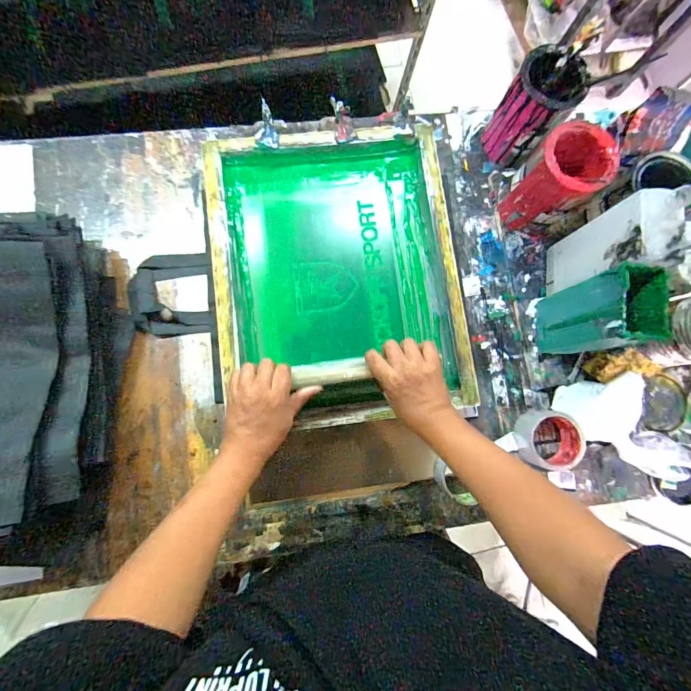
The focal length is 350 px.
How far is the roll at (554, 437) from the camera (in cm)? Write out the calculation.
Edges: (515, 440), (585, 440)
Physical size ≈ 11.5 cm
Size in pixels = 585 - 515 = 70 px
Distance = focal length * physical size / size in pixels = 350 * 11.5 / 70 = 57.5 cm
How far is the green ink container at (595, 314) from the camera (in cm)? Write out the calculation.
Edges: (534, 318), (669, 298)
Physical size ≈ 20.3 cm
Size in pixels = sqrt((669 - 534)^2 + (318 - 298)^2) = 136 px
Distance = focal length * physical size / size in pixels = 350 * 20.3 / 136 = 52.2 cm
